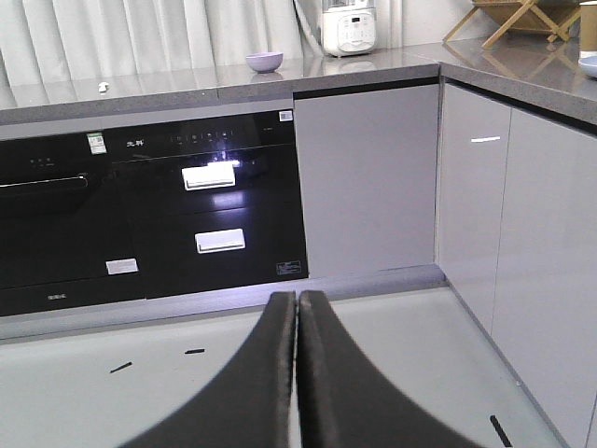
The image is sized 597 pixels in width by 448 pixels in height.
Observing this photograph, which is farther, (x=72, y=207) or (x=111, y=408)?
(x=72, y=207)

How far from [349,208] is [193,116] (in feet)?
1.95

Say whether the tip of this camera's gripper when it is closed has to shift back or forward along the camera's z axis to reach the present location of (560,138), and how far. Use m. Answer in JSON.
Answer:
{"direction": "forward", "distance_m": 0.755}

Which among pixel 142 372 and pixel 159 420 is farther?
pixel 142 372

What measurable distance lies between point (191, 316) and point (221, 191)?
20.12 inches

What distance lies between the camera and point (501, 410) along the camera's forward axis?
120.9 centimetres

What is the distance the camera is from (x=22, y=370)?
1536mm

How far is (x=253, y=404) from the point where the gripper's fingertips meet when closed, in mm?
51

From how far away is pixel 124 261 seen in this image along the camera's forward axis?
5.278 ft

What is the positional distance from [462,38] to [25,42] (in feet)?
5.87

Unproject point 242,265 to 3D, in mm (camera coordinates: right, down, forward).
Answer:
(-195, 198, 1657)

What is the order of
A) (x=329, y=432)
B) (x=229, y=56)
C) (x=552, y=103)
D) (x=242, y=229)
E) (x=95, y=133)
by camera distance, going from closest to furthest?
(x=329, y=432)
(x=552, y=103)
(x=95, y=133)
(x=242, y=229)
(x=229, y=56)

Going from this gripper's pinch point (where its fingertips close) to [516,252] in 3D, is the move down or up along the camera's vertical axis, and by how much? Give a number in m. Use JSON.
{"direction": "down", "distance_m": 0.070}

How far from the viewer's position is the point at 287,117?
1454 millimetres

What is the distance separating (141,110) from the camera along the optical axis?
1.40 metres

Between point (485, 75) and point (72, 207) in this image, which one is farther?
point (72, 207)

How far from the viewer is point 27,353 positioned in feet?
5.28

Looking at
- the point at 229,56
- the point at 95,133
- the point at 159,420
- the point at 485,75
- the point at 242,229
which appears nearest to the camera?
the point at 485,75

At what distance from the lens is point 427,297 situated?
1690 millimetres

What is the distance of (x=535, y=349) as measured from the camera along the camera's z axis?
1.07 m

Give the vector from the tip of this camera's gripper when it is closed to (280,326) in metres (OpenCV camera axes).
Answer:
(-0.004, -0.006, -0.024)

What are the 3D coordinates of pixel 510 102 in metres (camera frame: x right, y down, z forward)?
(0.485, -0.246, 1.072)

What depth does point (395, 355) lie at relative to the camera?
1.43m

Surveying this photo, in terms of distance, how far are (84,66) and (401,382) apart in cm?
170.9

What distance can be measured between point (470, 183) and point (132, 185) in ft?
3.38

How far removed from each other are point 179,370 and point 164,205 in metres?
0.53

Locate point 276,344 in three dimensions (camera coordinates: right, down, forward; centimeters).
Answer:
(-0.4, 2.6, 8.9)
